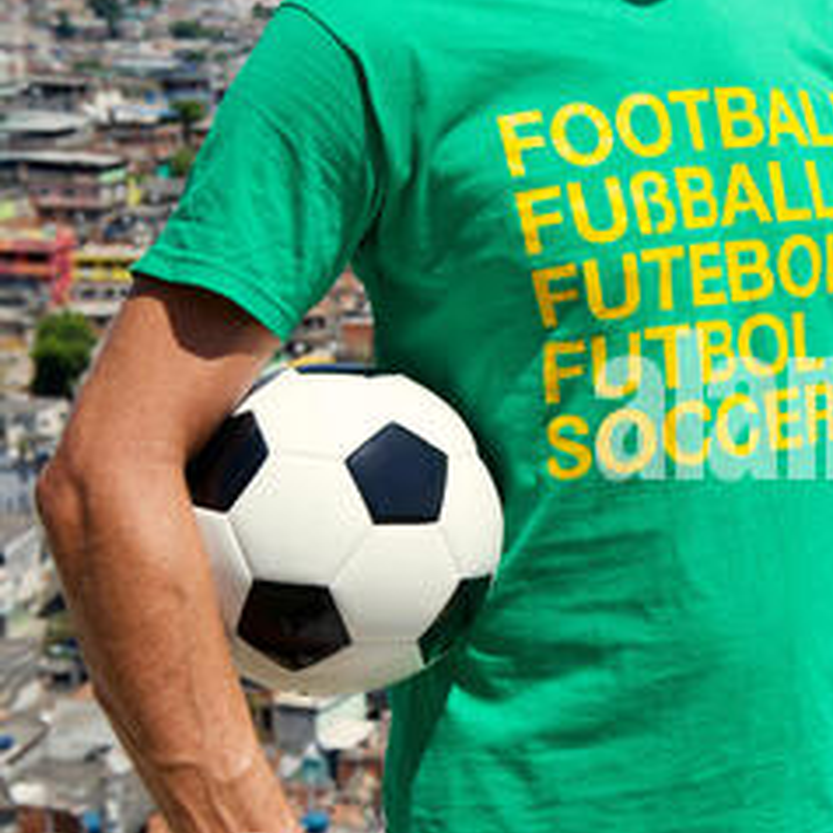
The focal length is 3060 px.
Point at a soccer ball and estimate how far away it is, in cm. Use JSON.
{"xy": [344, 526], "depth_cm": 204.6}
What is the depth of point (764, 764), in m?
2.156
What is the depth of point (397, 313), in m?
2.074
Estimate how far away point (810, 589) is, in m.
2.178
